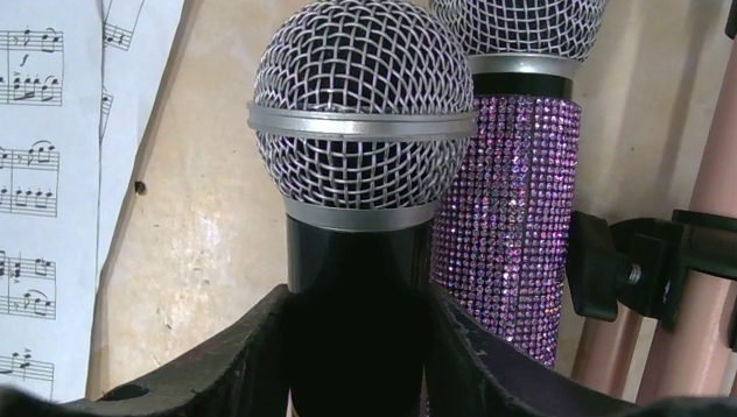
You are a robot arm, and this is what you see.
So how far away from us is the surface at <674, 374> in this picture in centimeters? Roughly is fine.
12
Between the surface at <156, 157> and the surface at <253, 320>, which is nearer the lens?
surface at <253, 320>
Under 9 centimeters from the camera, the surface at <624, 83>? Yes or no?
No.
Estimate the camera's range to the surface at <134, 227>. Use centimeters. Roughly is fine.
19
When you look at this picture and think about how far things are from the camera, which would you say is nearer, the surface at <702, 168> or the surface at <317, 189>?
surface at <317, 189>
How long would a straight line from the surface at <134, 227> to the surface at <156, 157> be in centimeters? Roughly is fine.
3
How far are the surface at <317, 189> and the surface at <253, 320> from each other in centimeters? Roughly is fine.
3
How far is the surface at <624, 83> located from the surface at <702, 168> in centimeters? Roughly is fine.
5
